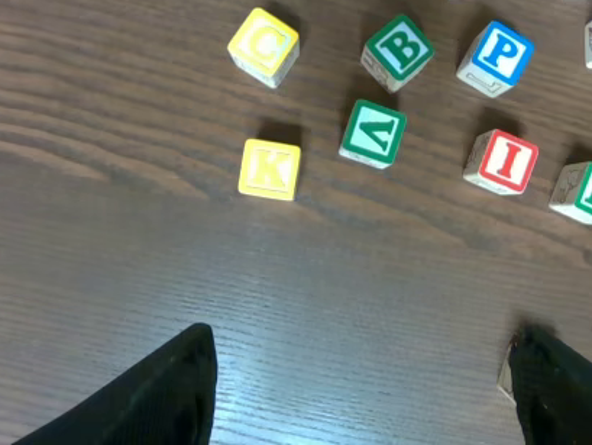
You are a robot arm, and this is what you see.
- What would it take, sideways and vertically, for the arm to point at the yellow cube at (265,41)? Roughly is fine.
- Left by 2 inches; up by 1 inch.
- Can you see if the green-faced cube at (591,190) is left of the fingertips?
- No.
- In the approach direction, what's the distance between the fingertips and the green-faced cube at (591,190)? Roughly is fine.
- 7 inches.
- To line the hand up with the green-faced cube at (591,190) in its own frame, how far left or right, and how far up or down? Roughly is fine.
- It's 5 inches right and 2 inches down in the gripper's frame.
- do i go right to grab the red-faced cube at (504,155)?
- Yes.
